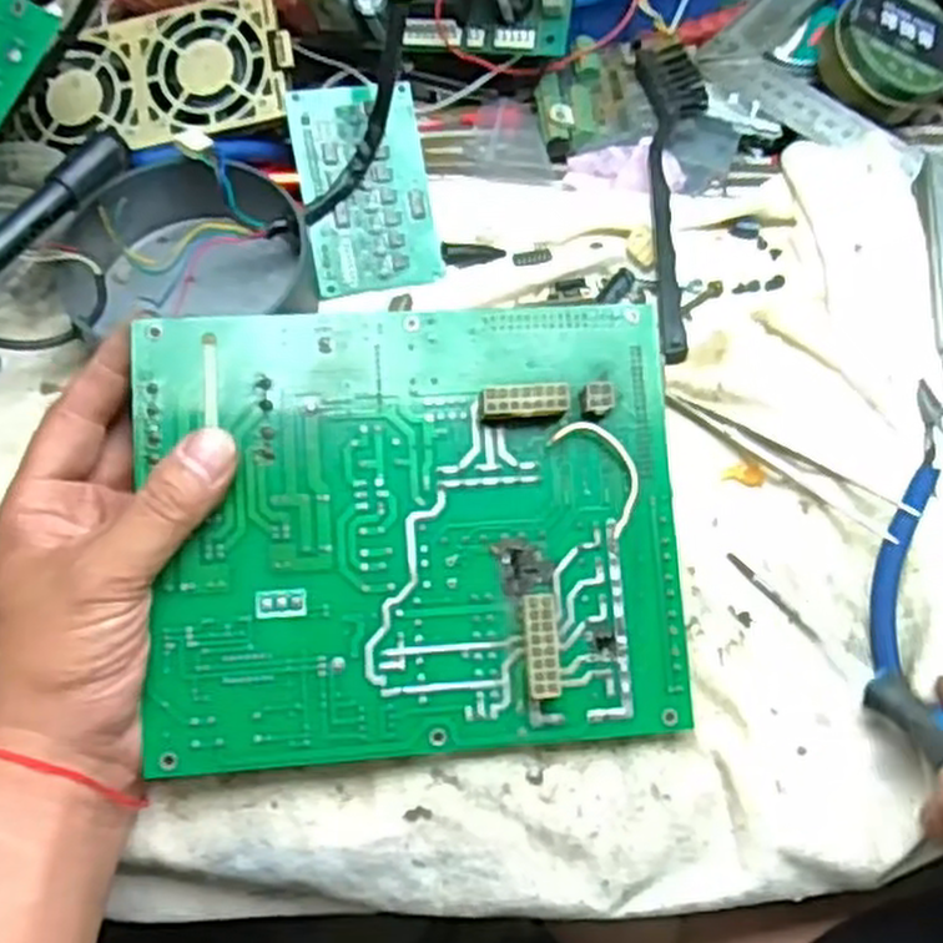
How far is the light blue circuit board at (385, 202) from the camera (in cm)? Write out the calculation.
Edges: (345, 87), (384, 290)
True size across the line of sight ≈ 9.7 cm
Size in pixels = √((384 - 345)² + (290 - 87)²) = 207 px
Focal length ≈ 980 px
Distance = focal length × true size / size in pixels = 980 × 9.7 / 207 = 45.9 cm
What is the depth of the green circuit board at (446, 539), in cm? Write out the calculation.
Edges: (135, 483), (672, 483)
True size across the line of sight ≈ 19.0 cm
Size in pixels = 672 - 135 = 537 px
Distance = focal length × true size / size in pixels = 980 × 19.0 / 537 = 34.7 cm
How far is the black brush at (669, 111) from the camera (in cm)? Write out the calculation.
Edges: (653, 50), (681, 363)
True size across the line of sight ≈ 15.1 cm
Size in pixels = √((681 - 653)² + (363 - 50)²) = 314 px
Distance = focal length × true size / size in pixels = 980 × 15.1 / 314 = 47.1 cm
